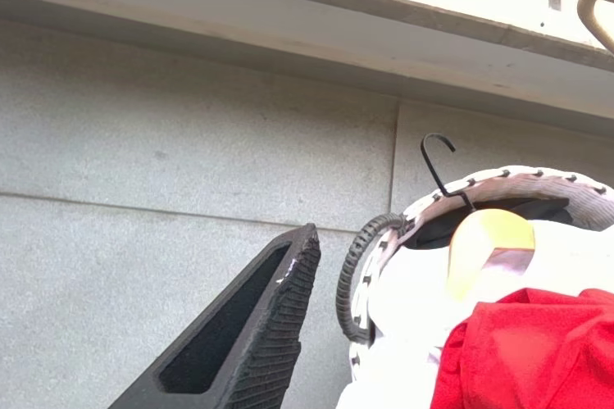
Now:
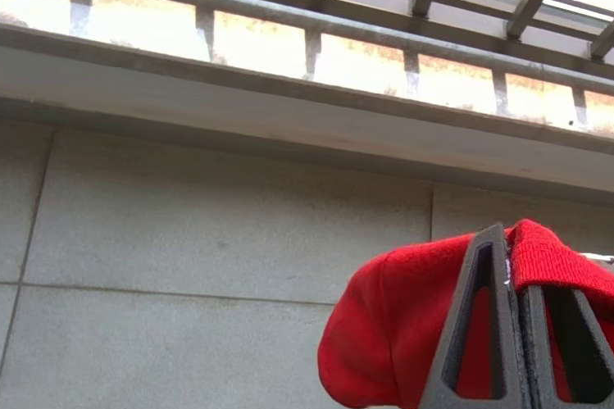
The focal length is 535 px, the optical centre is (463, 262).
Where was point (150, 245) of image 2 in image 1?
[80, 151]
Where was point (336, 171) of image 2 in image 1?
[290, 80]
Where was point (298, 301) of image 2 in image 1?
[244, 219]
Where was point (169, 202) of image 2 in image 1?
[101, 105]
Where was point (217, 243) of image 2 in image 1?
[155, 152]
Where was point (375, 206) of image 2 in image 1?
[333, 121]
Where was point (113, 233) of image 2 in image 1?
[38, 136]
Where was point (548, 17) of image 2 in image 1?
out of view
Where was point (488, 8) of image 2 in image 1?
out of view
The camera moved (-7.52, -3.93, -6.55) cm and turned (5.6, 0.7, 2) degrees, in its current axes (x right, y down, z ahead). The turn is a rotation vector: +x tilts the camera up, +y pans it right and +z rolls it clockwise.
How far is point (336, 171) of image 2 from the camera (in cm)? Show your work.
Same point in image 1: (290, 80)
Lens distortion: small
Without the rotation = (290, 80) rotated by (-5.6, -0.7, -2) degrees = (282, 142)
Parallax in x = 282 - 336 = -54 px
Pixels from centre = 282 - 463 = -181 px
Depth = (focal length * move right - pixels from centre * move ahead) / parallax = (535 * (-7.52) - (-181) * (-6.55)) / (-54) = (-4023.2 - 1185.55) / (-54) = -5208.75 / (-54) = 96.5 cm
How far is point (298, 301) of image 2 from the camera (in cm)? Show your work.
Same point in image 1: (244, 219)
Lens distortion: small
Without the rotation = (244, 219) rotated by (-5.6, -0.7, -2) degrees = (236, 279)
Parallax in x = 236 - 298 = -62 px
Pixels from centre = 236 - 463 = -227 px
Depth = (focal length * move right - pixels from centre * move ahead) / parallax = (535 * (-7.52) - (-227) * (-6.55)) / (-62) = (-4023.2 - 1486.85) / (-62) = -5510.05 / (-62) = 88.9 cm
